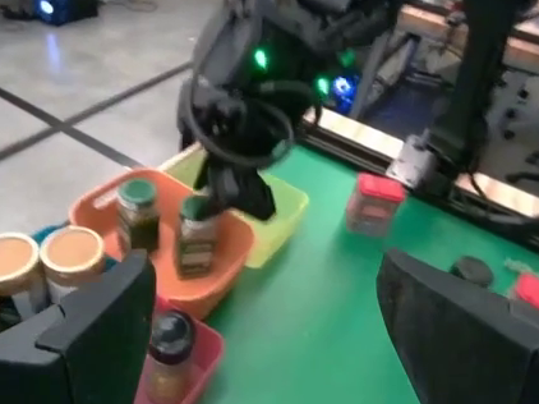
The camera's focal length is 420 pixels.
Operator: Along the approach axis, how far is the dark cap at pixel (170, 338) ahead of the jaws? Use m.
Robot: 0.195
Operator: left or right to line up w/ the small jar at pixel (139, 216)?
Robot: left
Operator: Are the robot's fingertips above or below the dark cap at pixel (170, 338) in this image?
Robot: above
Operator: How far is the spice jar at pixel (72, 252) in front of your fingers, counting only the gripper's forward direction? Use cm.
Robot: 26.3
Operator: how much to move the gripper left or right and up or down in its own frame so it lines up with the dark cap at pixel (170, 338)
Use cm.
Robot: left 6.0, then down 17.7
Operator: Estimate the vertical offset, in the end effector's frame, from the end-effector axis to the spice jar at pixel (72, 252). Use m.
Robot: down 0.130
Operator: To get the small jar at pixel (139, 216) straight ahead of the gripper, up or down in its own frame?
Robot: down
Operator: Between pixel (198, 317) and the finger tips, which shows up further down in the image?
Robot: pixel (198, 317)
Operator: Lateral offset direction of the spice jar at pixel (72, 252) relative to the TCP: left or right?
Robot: left
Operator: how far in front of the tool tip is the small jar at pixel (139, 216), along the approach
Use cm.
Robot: 35.6
